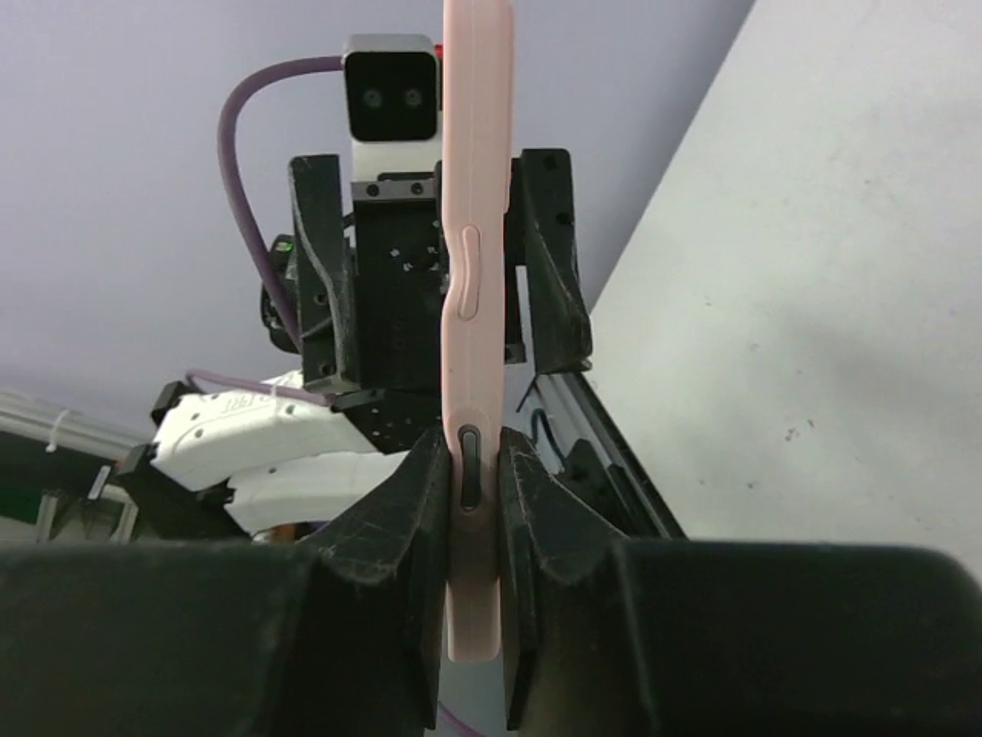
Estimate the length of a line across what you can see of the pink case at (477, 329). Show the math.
True size ~ 1.2 cm
Edge pixels: (442, 329), (503, 330)
Apparent size = sqrt((503 - 442)**2 + (330 - 329)**2) = 61 px
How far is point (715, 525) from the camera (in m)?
0.417
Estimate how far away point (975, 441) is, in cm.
27.9
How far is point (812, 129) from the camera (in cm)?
46.3
